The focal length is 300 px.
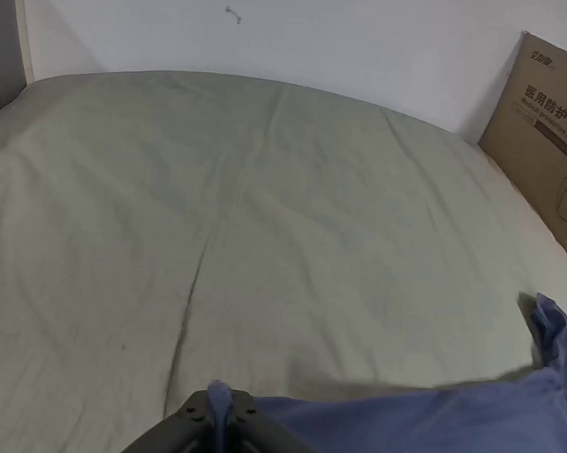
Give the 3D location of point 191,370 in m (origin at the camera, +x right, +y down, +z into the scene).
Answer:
(-0.060, 0.097, 0.176)

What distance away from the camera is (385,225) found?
1.178 feet

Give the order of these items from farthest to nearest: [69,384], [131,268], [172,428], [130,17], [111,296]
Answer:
1. [130,17]
2. [131,268]
3. [111,296]
4. [69,384]
5. [172,428]

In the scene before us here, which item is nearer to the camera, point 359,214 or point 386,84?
point 359,214

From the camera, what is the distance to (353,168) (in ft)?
1.481

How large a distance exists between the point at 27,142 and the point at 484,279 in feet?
2.283

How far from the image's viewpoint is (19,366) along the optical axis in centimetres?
13.2

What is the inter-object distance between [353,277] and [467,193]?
0.417 m

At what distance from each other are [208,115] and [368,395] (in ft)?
1.549

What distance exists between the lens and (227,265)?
0.822ft

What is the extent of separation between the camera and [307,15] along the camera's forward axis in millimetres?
675

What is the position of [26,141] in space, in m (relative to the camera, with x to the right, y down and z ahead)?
(-0.394, -0.156, 0.339)

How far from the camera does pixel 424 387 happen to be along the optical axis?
210 millimetres

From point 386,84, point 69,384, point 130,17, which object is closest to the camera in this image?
point 69,384

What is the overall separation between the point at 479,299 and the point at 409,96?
751mm

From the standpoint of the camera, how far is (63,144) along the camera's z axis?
34.3cm

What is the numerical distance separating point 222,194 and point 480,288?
1.109ft

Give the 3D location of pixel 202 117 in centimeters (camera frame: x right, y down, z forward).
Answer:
(-12.9, -18.9, 47.5)

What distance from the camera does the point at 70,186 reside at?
0.916 ft

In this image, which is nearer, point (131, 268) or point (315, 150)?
point (131, 268)

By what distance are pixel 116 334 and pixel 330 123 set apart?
1.775 ft

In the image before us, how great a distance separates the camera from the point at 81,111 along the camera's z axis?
17.36 inches

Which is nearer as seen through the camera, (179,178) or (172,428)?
(172,428)
